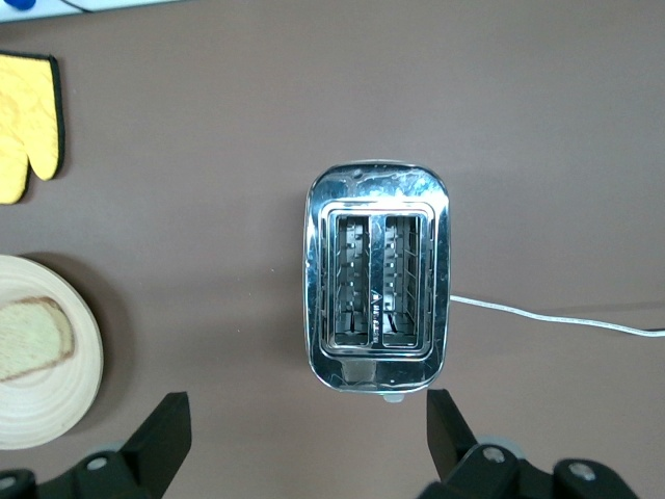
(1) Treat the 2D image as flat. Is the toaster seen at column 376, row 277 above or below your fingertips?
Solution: above
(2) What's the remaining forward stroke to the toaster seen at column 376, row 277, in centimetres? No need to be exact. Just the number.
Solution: 25
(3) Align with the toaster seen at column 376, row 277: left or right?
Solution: right
